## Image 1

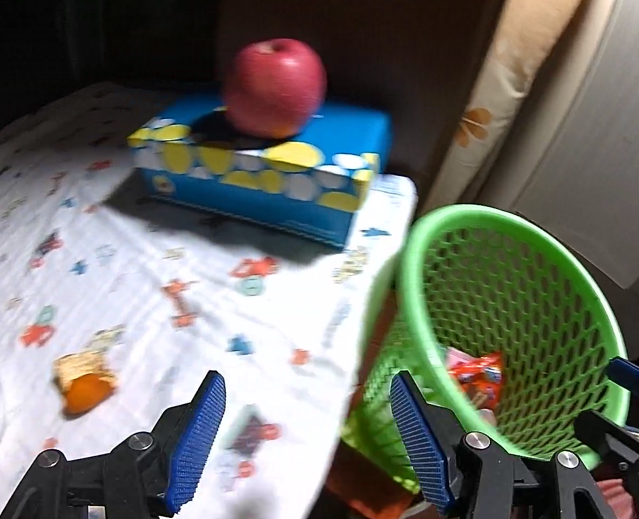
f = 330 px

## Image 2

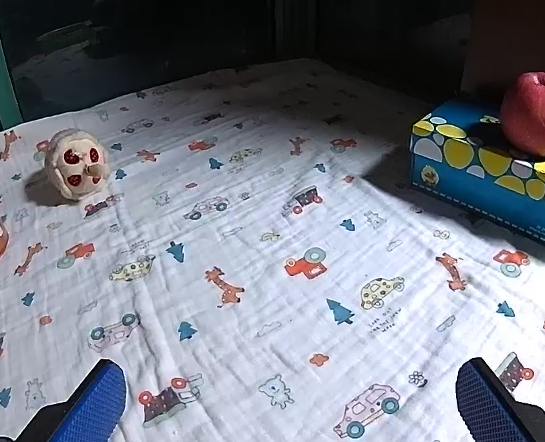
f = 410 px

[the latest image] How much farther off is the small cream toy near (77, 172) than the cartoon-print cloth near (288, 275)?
about 83 mm

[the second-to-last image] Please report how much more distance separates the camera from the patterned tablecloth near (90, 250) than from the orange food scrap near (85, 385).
about 100 mm

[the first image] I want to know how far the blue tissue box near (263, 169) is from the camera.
about 251 mm

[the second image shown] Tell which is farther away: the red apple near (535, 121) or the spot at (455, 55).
the spot at (455, 55)

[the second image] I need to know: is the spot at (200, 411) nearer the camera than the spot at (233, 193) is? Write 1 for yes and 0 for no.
1

